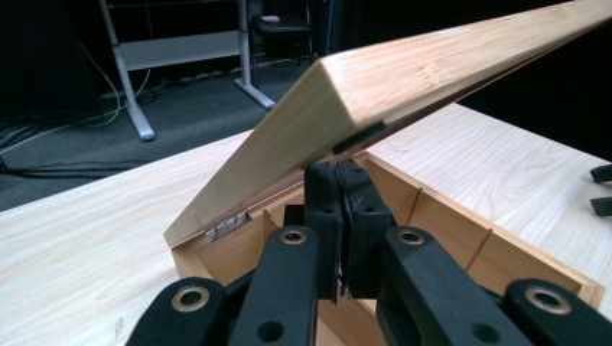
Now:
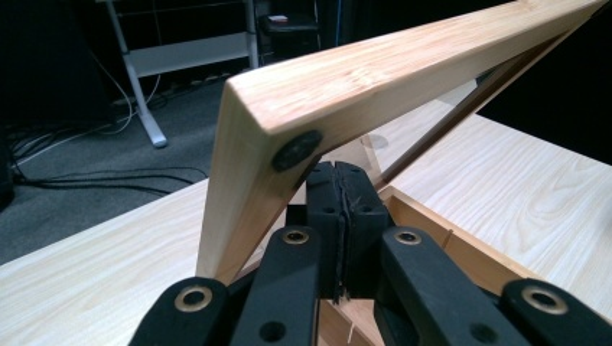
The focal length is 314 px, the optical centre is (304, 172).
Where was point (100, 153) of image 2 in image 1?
[85, 145]
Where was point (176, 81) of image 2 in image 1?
[166, 77]
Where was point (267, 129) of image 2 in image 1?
moved
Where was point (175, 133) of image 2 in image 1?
[163, 127]
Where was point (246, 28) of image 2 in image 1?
[238, 26]
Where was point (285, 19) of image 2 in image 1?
[277, 19]
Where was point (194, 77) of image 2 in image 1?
[184, 73]
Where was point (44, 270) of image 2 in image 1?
[16, 226]
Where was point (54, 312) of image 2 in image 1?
[24, 263]
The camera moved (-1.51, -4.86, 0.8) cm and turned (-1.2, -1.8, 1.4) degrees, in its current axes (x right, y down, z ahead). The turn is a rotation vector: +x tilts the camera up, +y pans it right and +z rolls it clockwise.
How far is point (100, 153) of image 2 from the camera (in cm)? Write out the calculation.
Match in image 1: (85, 145)
Lens distortion: small
Corrected for the turn = (85, 145) rotated by (1.2, 1.8, -1.4) degrees = (98, 144)
Parallax in y = 144 - 153 = -9 px, too small to triangulate
Depth by eye: about 160.9 cm
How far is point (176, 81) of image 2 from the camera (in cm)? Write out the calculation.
Match in image 1: (166, 77)
Lens distortion: small
Corrected for the turn = (166, 77) rotated by (1.2, 1.8, -1.4) degrees = (174, 74)
Parallax in y = 74 - 81 = -7 px, too small to triangulate
Depth by eye: about 217.4 cm
